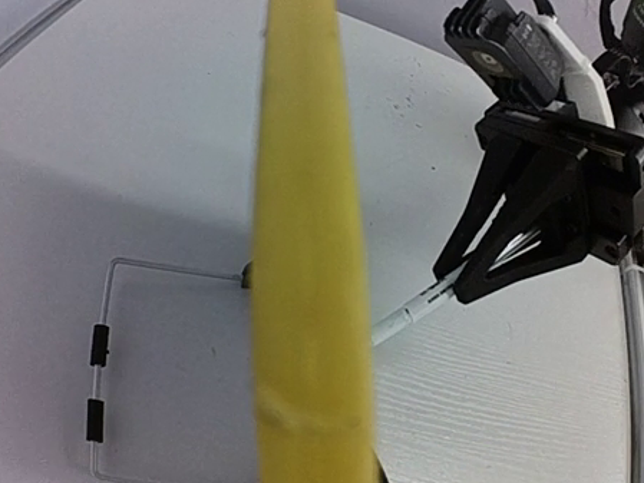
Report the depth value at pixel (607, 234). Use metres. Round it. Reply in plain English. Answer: The picture puts pixel (607, 234) at a depth of 0.22 meters.
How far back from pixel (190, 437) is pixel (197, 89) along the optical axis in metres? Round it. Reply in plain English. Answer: The depth offset of pixel (197, 89) relative to pixel (190, 437) is 0.17 meters.
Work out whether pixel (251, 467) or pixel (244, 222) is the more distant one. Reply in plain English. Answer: Comparing pixel (251, 467) with pixel (244, 222), the object at greater depth is pixel (244, 222).
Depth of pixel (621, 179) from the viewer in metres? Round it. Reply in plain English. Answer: The z-distance from the camera to pixel (621, 179) is 0.20 meters.
